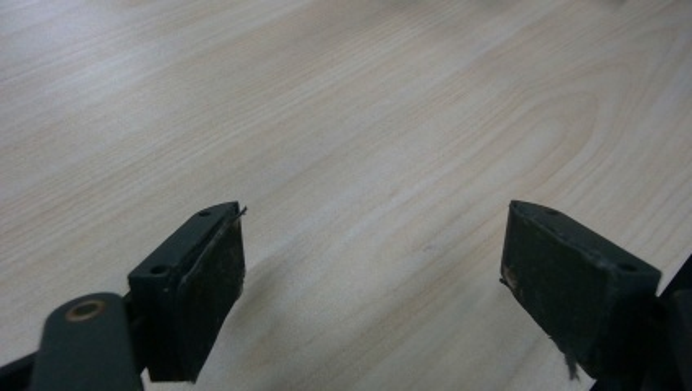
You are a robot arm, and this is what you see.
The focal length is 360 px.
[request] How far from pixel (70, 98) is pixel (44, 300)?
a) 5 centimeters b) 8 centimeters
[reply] b) 8 centimeters
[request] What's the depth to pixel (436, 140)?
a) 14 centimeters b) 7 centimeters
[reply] a) 14 centimeters
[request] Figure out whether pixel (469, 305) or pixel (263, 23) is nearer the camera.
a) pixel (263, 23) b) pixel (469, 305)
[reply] b) pixel (469, 305)
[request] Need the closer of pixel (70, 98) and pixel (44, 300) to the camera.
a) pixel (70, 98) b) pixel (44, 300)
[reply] b) pixel (44, 300)
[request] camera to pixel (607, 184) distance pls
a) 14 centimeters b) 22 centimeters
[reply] a) 14 centimeters
